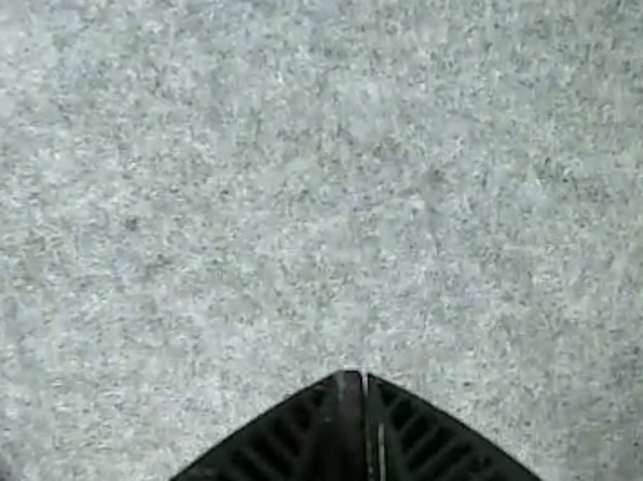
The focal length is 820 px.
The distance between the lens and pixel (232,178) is 23.4 cm.
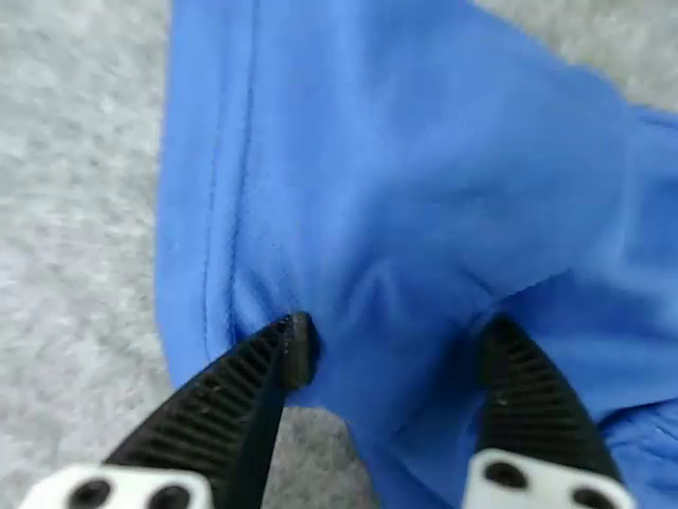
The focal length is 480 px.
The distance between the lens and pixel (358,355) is 12.5 cm.
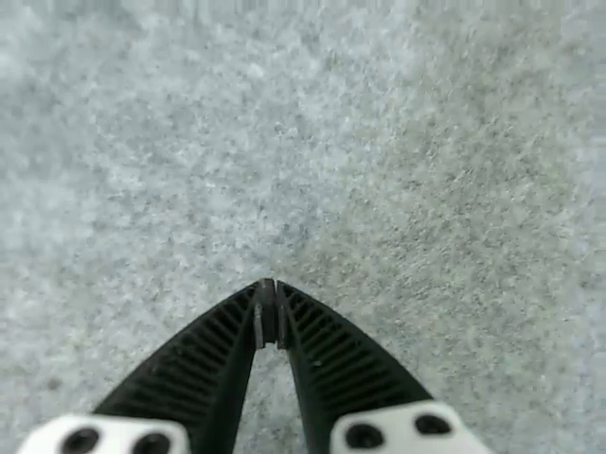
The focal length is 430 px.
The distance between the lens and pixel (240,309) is 11.5 cm.
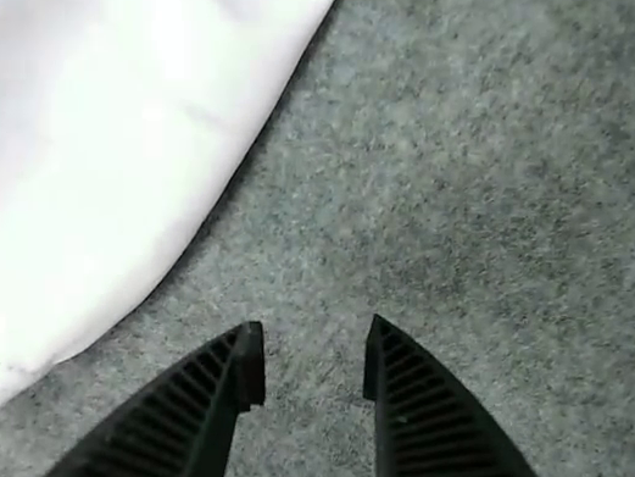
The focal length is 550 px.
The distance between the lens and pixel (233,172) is 14.3 cm.
